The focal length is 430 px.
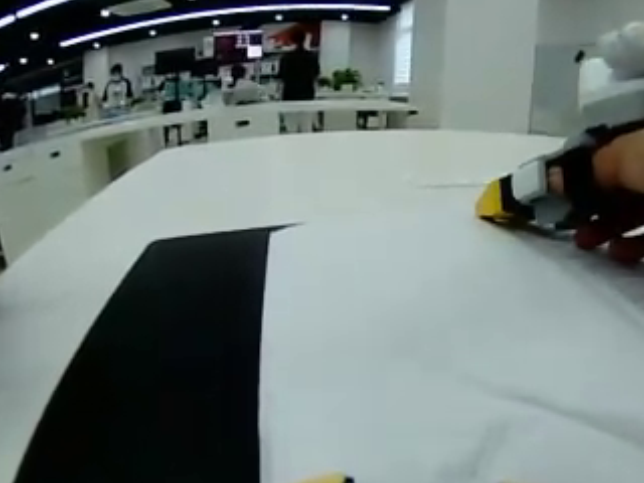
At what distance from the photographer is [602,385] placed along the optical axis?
0.133m

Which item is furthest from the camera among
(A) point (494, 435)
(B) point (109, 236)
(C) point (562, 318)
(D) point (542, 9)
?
(D) point (542, 9)

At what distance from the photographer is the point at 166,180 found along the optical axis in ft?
1.991

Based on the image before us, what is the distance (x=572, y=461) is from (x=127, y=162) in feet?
11.328

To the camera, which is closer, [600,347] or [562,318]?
[600,347]

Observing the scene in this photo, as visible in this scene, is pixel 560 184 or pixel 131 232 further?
pixel 131 232

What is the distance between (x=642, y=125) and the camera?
7.21 inches

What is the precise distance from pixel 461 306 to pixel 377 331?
4.7cm

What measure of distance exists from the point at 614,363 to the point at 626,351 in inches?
0.52

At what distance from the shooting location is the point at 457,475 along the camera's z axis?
0.364ft

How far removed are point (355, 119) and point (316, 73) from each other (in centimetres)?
72.9

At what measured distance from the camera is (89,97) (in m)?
4.943

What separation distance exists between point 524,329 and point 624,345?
0.050 metres

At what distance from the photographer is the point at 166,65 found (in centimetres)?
504.3

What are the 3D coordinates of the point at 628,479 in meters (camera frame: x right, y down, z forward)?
(0.092, 0.074, 0.090)

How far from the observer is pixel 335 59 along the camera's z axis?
661.6cm

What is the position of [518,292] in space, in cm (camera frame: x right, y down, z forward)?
(10.6, 2.7, 21.2)

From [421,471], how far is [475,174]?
485 millimetres

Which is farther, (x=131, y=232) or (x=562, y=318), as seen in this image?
(x=131, y=232)

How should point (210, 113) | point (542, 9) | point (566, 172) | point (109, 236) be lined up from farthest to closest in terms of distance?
point (542, 9) → point (210, 113) → point (109, 236) → point (566, 172)

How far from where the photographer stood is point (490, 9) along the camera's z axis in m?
2.425

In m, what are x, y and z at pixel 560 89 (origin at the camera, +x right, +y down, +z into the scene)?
(1.863, -1.324, 2.927)

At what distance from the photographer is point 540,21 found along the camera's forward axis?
3.289 meters
